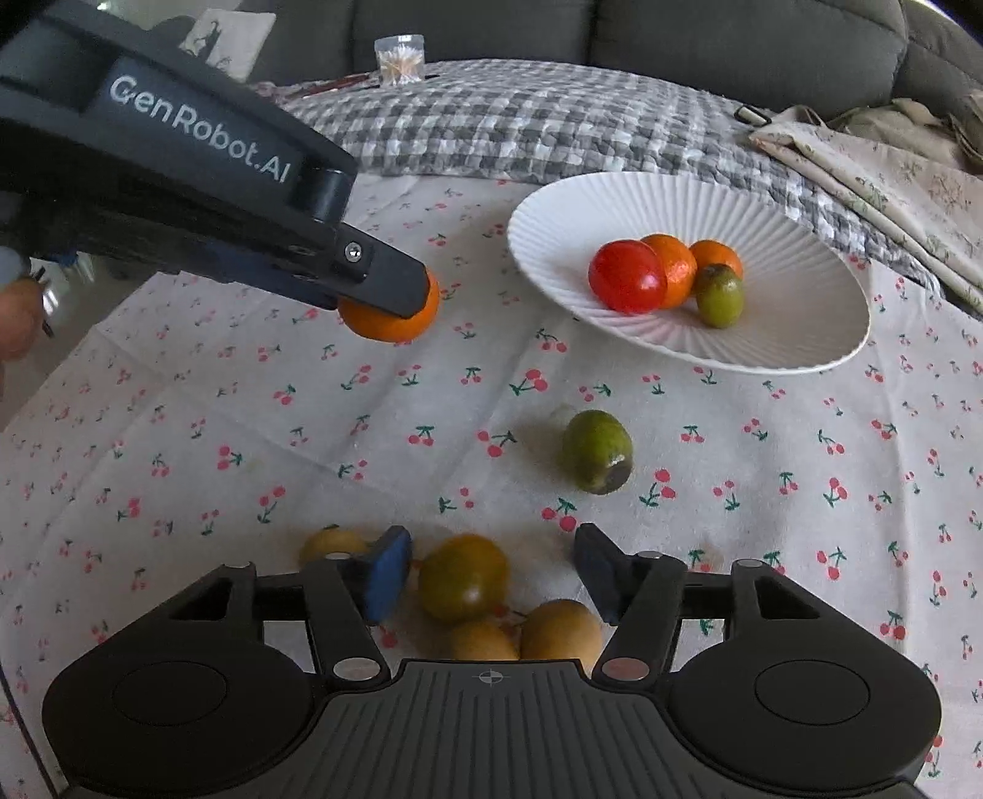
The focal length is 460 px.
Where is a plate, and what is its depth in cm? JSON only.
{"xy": [552, 204], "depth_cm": 26.2}
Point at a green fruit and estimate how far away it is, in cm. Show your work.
Position in the image: (596, 451)
Opposite edges: (597, 410), (597, 494)
Apparent size = 494 - 410 = 84 px
Real size ≈ 3.2 cm
Depth = focal length · real size / apparent size = 460 · 3.2 / 84 = 17.5 cm
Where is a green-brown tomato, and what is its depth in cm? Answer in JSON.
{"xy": [462, 577], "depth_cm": 13.5}
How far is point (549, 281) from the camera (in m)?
0.204
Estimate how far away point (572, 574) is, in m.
0.154
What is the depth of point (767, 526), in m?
0.156
